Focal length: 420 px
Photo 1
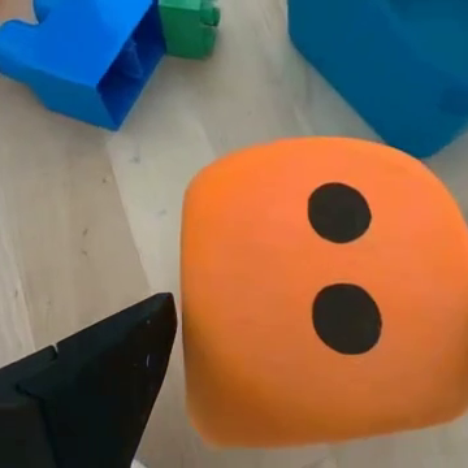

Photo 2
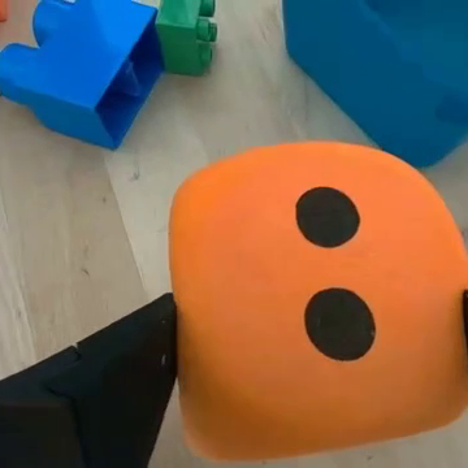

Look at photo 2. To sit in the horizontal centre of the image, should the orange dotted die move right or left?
left
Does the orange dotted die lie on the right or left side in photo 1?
right
